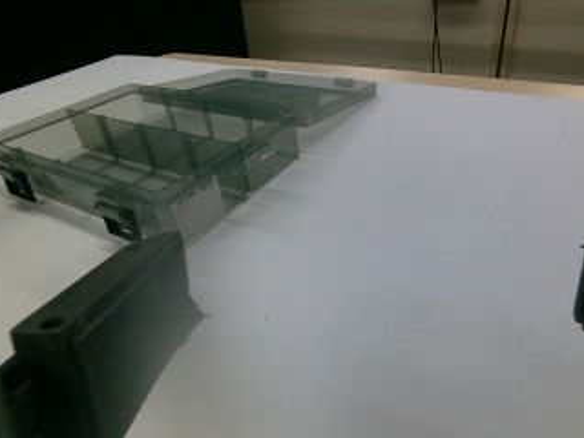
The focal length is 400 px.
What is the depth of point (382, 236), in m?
0.230
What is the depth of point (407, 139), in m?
0.324
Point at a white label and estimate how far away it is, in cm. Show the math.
Position in the image: (198, 208)
Edge pixels: (179, 225), (220, 197)
Size in the image = √((220 − 179)² + (225 − 197)²) = 50 px
True size ≈ 3.0 cm
Distance = focal length × true size / size in the image = 400 × 3.0 / 50 = 24.0 cm
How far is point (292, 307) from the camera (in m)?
0.193
